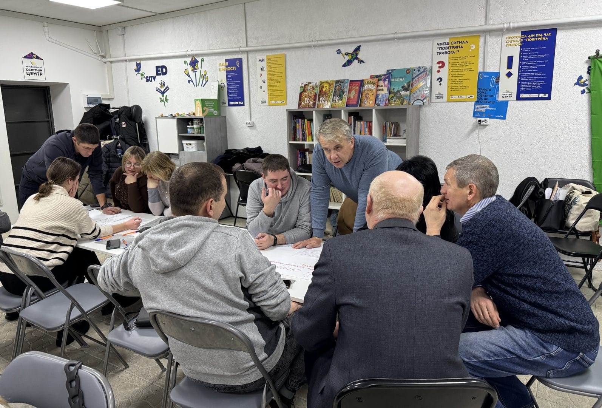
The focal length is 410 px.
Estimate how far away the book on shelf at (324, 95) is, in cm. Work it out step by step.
Opposite edges: (327, 80), (323, 108)
Actual size ≈ 34.8 cm
Apparent size = √((327 - 323)² + (108 - 80)²) = 28 px
Distance from the camera = focal length · actual size / apparent size = 410 · 34.8 / 28 = 509.6 cm
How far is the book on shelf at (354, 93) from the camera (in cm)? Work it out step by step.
Opposite edges: (356, 80), (352, 106)
Actual size ≈ 32.3 cm
Apparent size = √((356 - 352)² + (106 - 80)²) = 26 px
Distance from the camera = focal length · actual size / apparent size = 410 · 32.3 / 26 = 509.3 cm
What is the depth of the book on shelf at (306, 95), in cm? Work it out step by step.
Opposite edges: (309, 81), (306, 108)
Actual size ≈ 34.0 cm
Apparent size = √((309 - 306)² + (108 - 81)²) = 27 px
Distance from the camera = focal length · actual size / apparent size = 410 · 34.0 / 27 = 516.3 cm
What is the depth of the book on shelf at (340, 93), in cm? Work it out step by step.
Opposite edges: (342, 79), (337, 107)
Actual size ≈ 35.1 cm
Apparent size = √((342 - 337)² + (107 - 79)²) = 28 px
Distance from the camera = focal length · actual size / apparent size = 410 · 35.1 / 28 = 514.0 cm
